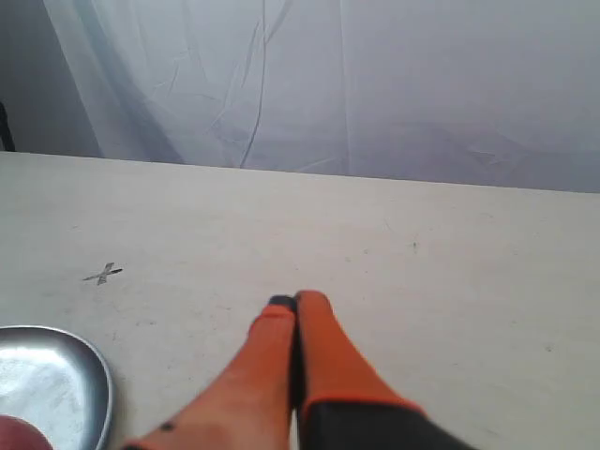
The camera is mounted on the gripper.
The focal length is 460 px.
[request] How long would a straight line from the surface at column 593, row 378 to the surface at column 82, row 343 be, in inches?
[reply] 16.5 inches
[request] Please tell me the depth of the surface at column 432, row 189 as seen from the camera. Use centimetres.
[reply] 66.4 centimetres
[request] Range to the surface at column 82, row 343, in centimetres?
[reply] 41.0 centimetres
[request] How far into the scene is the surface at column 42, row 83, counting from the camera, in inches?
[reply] 43.0 inches
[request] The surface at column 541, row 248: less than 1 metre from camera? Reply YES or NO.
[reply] YES
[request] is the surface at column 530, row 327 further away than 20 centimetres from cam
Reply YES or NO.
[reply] YES
